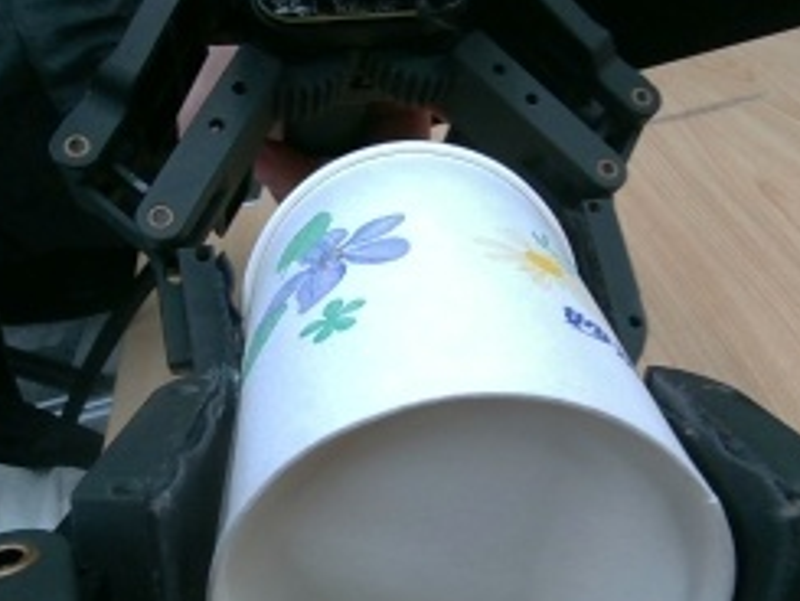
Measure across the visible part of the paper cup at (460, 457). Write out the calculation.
Actual size ~ 4.5 cm
Endpoints: (233, 457), (684, 457)
Size in pixels = 684 - 233 = 451 px
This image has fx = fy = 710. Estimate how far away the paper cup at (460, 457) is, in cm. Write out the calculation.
Distance = focal length * actual size / size in pixels = 710 * 4.5 / 451 = 7.1 cm
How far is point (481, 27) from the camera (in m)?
0.168
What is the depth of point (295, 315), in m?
0.085
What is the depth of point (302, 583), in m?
0.072
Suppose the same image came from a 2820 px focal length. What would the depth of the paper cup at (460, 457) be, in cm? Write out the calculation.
Distance = focal length * actual size / size in pixels = 2820 * 4.5 / 451 = 28.1 cm
